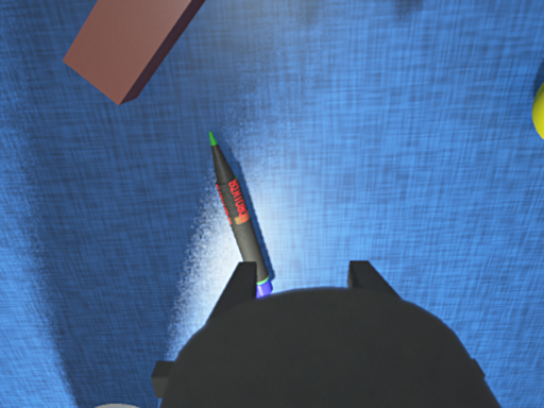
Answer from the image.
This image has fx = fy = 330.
How much should the claw move across and up or down to aim at the block at <128, 43>?
left by 8.8 centimetres, up by 8.0 centimetres
Find: distance between gripper tips and the marker at <239, 217>.
~10.7 centimetres
Which way, and how far, should the hand shift sideways to be centered on the spot at pixel <400, 83>?
right by 6.8 centimetres
Quick one: lateral offset from the jaws to the spot at pixel <118, 6>?
left by 9.0 centimetres
State the lateral offset of the spot at pixel <341, 142> with respect to the gripper tips.
right by 3.4 centimetres
From the gripper's perspective, how far above or below its aim is the spot at pixel <118, 6>?
up by 9.6 centimetres
